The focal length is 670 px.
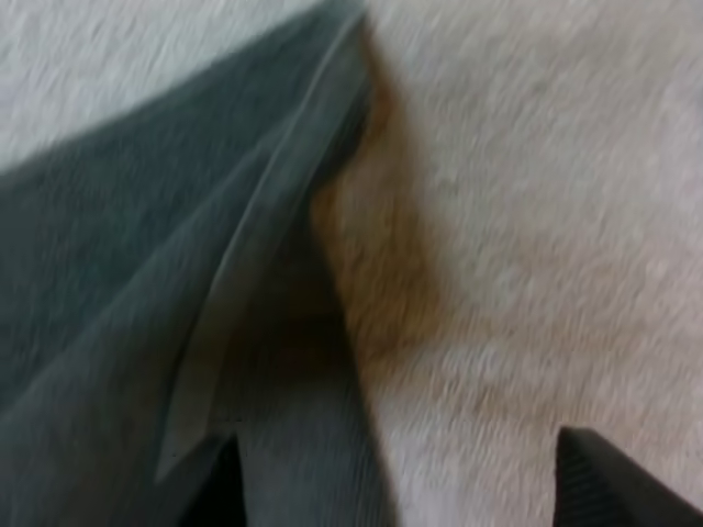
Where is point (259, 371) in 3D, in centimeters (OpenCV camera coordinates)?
(-2.5, 2.5, 17.1)

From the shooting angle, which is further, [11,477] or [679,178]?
[679,178]

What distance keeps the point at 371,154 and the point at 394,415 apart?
0.091 meters

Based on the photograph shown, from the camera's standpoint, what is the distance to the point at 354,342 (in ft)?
0.684

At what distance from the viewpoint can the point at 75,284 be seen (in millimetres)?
166

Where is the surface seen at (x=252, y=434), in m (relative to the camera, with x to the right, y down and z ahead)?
(-0.027, 0.041, 0.171)

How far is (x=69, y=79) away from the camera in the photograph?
228 millimetres

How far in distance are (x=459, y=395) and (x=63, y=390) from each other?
12.9 centimetres

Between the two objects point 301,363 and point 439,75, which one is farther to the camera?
point 439,75

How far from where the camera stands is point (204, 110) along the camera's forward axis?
179 mm

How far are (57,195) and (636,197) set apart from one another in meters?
0.191

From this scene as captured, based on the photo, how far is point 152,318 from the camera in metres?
0.166

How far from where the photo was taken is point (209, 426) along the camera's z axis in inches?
6.77

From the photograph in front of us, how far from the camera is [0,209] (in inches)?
6.53

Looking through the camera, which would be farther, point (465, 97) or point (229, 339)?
point (465, 97)

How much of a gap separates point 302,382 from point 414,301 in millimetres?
73

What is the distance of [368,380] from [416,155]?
0.080 m

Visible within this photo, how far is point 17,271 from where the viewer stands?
166 millimetres

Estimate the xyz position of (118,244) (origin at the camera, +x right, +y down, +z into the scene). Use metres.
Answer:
(-0.060, -0.007, 0.167)

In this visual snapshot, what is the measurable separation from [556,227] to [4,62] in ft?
0.648

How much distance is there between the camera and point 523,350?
0.237 m
